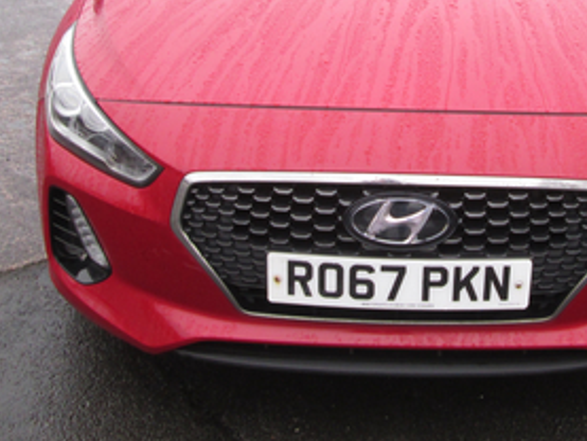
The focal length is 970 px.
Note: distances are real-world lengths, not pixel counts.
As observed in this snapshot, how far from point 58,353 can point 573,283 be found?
1.40 meters

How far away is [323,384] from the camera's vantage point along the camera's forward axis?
253 cm

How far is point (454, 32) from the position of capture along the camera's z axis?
2.31m

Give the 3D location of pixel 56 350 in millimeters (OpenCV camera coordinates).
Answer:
(-629, 342, 2720)

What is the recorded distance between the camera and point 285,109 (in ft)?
6.86

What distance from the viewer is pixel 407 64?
7.20 feet

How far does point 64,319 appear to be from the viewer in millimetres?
2860

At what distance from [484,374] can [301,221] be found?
0.50 meters

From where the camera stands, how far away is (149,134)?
211 cm

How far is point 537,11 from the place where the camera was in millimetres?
2393

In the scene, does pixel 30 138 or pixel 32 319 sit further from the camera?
pixel 30 138

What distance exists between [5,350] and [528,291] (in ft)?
4.76

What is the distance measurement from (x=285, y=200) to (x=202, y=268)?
0.24m

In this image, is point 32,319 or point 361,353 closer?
point 361,353

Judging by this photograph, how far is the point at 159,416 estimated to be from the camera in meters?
2.45

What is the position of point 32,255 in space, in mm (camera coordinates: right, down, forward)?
(-822, 104, 3205)

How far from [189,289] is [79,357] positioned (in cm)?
68

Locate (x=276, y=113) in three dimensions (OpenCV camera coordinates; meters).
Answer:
(-0.04, -0.23, 2.08)

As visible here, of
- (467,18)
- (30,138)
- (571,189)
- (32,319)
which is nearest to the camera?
(571,189)

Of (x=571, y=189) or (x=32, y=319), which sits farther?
(x=32, y=319)

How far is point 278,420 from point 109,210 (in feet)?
2.21

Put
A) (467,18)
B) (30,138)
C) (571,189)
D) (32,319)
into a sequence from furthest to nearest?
(30,138)
(32,319)
(467,18)
(571,189)

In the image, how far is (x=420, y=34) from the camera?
90.5 inches
